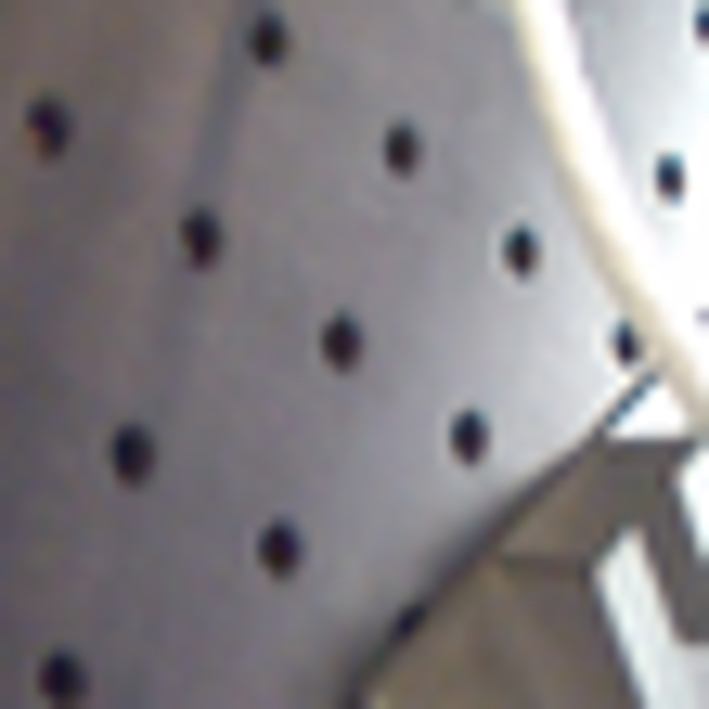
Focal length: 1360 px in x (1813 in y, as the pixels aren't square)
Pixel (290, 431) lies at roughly 19.4cm from the camera.
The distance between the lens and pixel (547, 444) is 21.8cm.
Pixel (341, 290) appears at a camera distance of 20.0cm.
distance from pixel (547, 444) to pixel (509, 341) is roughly 1.5cm
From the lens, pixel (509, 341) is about 21.5cm away.
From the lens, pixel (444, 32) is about 21.0cm away.
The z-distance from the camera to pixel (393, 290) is 20.4cm.
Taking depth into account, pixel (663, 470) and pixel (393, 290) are 4.6cm apart.
